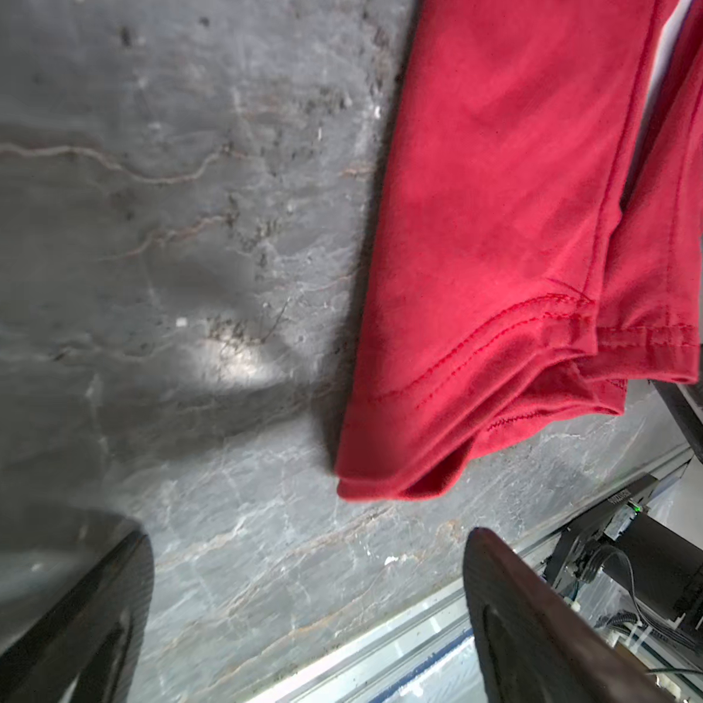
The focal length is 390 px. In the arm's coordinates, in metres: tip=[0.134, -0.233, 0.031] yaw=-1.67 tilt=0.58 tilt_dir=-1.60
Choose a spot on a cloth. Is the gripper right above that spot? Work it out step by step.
Cloth: at (531, 299)
Going straight down, the gripper lands at: (262, 495)
Gap right in the picture: about 0.089 m
Gap up in the picture: about 0.043 m
Picture right, in the arm's axes = (cos(yaw), sin(yaw)) = (cos(-1.67), sin(-1.67)) = (-0.099, -0.995)
Picture up, in the arm's axes = (-sin(yaw), cos(yaw)) = (0.995, -0.099)
Move = gap right * picture right + gap up * picture up = 0.089 * (-0.099, -0.995) + 0.043 * (0.995, -0.099) = (0.034, -0.093) m
Goal = tip + move = (0.134, -0.233) + (0.034, -0.093) = (0.168, -0.326) m
Length of the move = sqrt(0.034^2 + (-0.093)^2) = 0.099 m
Lined up (within 0.02 m)? 0.099 >= 0.02, so no
